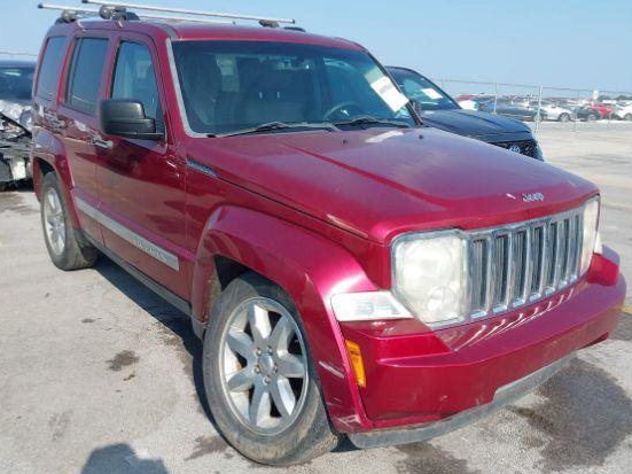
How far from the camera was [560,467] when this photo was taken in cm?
298

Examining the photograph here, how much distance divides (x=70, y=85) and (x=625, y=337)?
4.49 meters

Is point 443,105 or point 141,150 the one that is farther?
point 443,105

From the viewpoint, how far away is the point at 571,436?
10.6 ft

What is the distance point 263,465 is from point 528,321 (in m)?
1.34

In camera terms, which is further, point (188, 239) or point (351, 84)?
point (351, 84)

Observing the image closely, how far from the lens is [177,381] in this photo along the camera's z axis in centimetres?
381

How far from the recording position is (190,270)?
3.50 metres

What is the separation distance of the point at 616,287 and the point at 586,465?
0.88 meters

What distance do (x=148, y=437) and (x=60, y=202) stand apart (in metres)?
3.01

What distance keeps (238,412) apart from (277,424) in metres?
0.24

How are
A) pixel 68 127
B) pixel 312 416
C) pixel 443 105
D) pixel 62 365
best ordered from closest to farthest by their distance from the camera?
pixel 312 416
pixel 62 365
pixel 68 127
pixel 443 105

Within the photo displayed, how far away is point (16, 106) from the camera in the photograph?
9324 millimetres

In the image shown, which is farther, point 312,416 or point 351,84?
point 351,84

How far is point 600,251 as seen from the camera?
3449 mm

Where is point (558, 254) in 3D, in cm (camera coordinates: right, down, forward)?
(112, 8, 300)

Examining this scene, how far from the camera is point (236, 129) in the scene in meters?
3.60

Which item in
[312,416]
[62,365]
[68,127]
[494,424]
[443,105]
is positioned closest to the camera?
[312,416]

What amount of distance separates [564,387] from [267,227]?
2.09 metres

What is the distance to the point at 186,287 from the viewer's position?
3601 mm

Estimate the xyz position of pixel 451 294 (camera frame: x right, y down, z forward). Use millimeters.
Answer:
(530, 224, 2557)

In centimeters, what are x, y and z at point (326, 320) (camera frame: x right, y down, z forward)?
(4, 31, 246)

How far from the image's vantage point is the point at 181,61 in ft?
12.4
